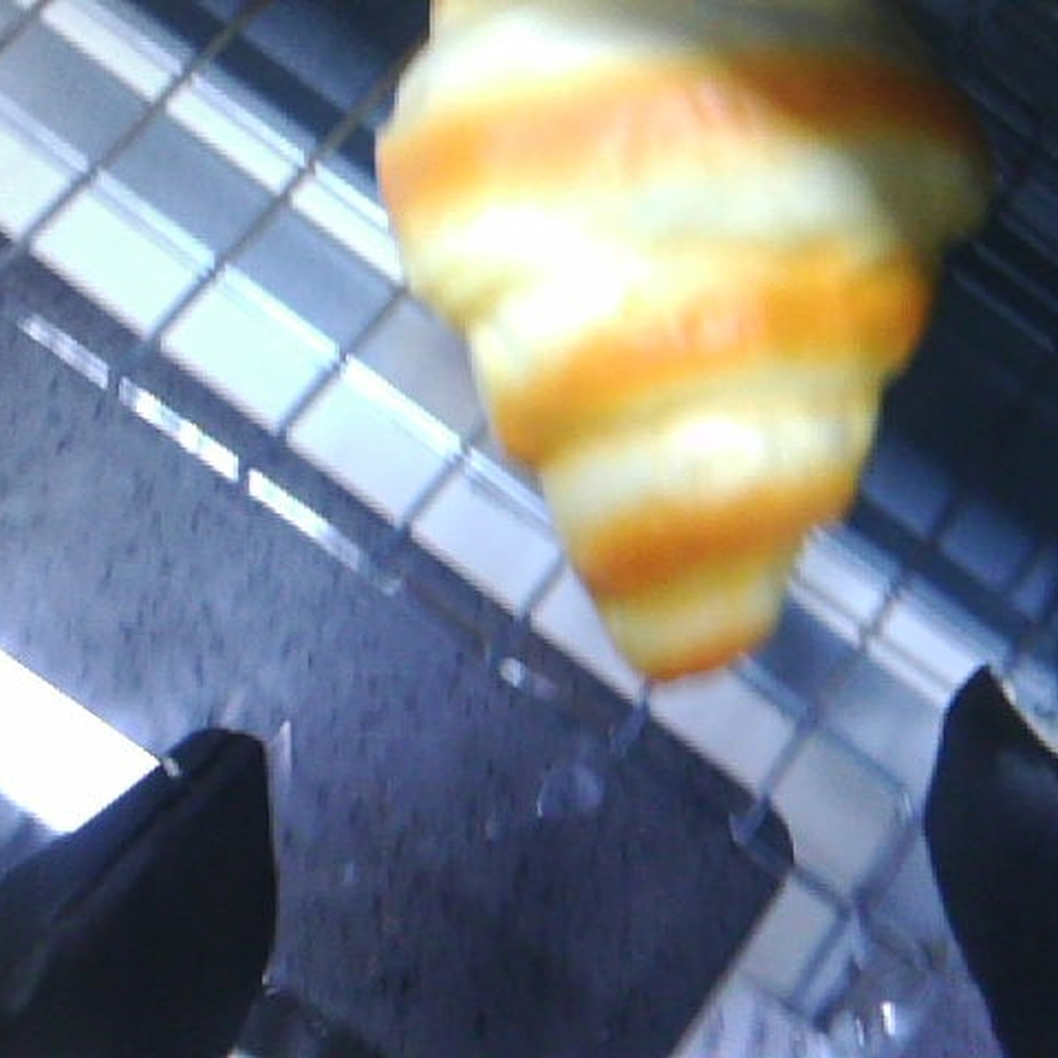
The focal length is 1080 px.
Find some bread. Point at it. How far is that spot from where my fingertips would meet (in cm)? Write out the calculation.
Where the fingertips would meet: pixel (600, 801), depth ≈ 11.7 cm
Bread: pixel (679, 210), depth ≈ 13.9 cm
Ahead = object depth - fingertip depth = 13.9 - 11.7 = 2.2 cm
Right of the fingertips ≈ 1.1 cm
Down from the fingertips ≈ -6.9 cm
Straight-line distance = √(ahead² + right² + down²) = √(2.2² + 1.1² + (-6.9)²) = 7.3 cm
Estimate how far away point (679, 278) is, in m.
0.140
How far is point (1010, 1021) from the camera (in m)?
0.098
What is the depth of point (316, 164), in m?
0.218
